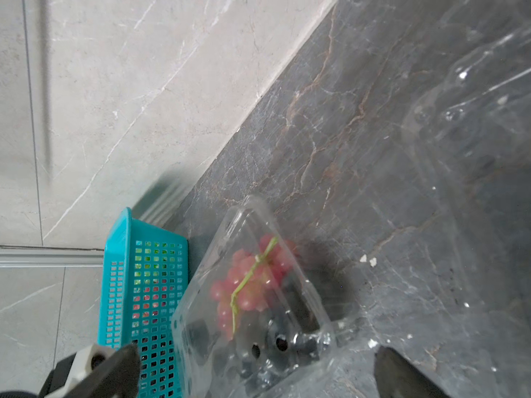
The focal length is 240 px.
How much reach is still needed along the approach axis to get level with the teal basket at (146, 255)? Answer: 0.237 meters
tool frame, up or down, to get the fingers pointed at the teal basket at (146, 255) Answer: down
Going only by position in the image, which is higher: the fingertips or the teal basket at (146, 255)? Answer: the teal basket at (146, 255)
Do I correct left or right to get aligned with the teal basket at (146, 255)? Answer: left
